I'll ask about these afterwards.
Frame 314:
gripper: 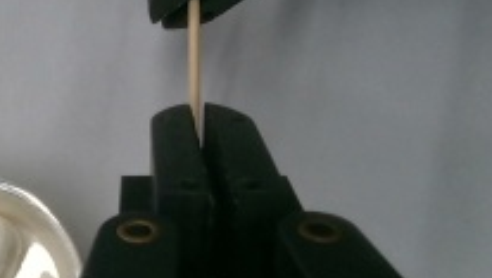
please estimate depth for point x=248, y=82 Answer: 6.1in
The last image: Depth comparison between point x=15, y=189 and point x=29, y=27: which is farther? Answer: point x=29, y=27
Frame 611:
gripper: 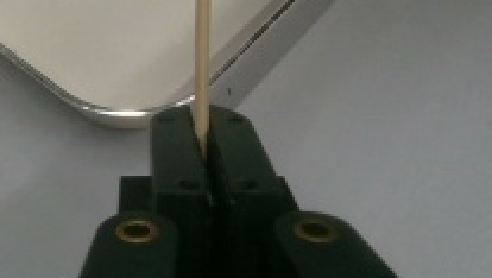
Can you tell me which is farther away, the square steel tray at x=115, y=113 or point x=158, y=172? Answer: the square steel tray at x=115, y=113
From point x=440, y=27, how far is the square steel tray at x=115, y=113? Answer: 5.1in
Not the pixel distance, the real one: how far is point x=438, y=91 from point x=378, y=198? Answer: 1.9in
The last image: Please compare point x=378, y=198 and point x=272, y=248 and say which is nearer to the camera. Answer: point x=272, y=248
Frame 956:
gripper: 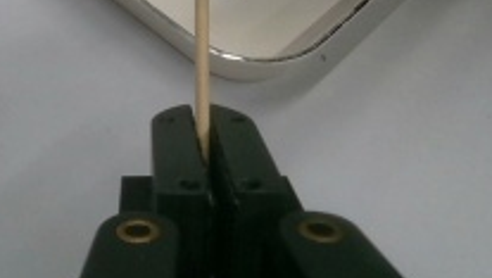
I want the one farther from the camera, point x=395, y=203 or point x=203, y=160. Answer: point x=395, y=203
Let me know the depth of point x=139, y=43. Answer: 7.1in
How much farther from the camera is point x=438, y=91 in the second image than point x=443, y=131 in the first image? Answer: 1.0in
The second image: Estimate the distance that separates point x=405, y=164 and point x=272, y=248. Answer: 4.2in
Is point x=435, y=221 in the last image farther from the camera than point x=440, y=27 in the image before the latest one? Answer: no
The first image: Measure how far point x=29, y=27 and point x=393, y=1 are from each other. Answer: 4.4in
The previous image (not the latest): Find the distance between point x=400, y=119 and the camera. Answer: 7.0in
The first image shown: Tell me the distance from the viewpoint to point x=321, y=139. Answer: 6.1in
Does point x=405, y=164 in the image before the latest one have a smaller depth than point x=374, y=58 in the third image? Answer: yes
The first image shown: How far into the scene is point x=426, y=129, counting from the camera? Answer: 6.3in
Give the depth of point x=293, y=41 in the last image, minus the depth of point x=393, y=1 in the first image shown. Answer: 1.1in
